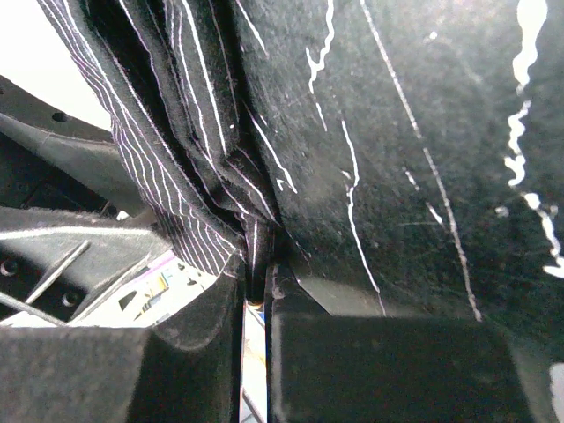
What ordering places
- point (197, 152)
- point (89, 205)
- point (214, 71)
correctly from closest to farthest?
1. point (214, 71)
2. point (197, 152)
3. point (89, 205)

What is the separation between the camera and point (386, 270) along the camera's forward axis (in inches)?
3.13

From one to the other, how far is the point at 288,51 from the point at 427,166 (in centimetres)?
3.1

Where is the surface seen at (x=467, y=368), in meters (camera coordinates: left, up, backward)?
(-0.015, -0.013, -0.031)

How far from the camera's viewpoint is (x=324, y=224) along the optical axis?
94mm

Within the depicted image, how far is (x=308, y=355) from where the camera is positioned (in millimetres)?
32

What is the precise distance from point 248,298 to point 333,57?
0.097 metres

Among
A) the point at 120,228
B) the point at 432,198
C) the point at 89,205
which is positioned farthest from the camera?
the point at 89,205

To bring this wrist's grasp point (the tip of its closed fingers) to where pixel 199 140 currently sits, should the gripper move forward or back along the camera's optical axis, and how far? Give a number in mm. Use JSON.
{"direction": "back", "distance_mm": 40}

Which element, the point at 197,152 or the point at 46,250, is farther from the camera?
the point at 46,250

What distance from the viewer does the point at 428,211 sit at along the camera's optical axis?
0.056 metres

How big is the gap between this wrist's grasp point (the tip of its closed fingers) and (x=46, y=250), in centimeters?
9.7

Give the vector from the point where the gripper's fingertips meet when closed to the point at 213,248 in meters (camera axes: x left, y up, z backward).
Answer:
(0.018, 0.004, 0.000)

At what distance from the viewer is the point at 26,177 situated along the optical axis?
0.622ft

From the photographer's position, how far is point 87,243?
0.159 meters

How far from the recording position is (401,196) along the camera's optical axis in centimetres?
6.0

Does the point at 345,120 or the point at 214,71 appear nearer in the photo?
the point at 345,120

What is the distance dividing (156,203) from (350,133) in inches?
4.19

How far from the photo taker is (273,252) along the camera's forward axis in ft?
0.454

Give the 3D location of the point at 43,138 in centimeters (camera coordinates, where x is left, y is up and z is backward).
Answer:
(11.6, 3.5, -18.4)

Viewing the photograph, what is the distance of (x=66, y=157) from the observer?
188 mm

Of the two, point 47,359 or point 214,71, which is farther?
point 214,71

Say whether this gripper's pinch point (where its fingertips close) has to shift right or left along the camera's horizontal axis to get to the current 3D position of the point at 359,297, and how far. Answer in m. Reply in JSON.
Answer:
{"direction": "right", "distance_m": 0.030}

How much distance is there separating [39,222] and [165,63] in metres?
0.094

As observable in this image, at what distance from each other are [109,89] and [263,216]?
0.061 m

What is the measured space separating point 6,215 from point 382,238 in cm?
15.3

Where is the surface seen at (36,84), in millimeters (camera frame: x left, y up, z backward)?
(386, 200, -593)
